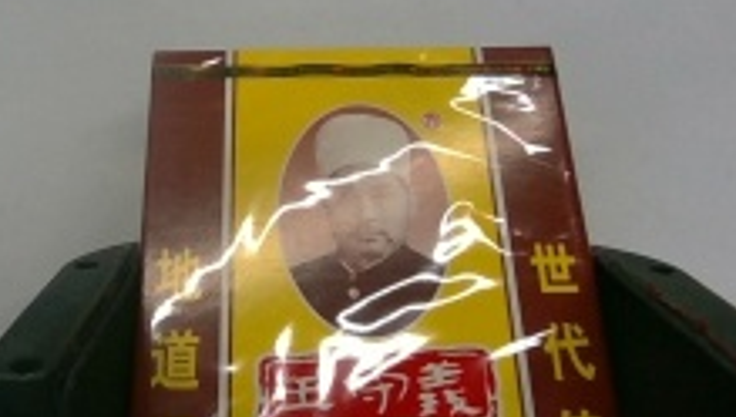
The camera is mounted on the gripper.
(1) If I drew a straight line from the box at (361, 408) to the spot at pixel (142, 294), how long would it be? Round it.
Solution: 3 centimeters
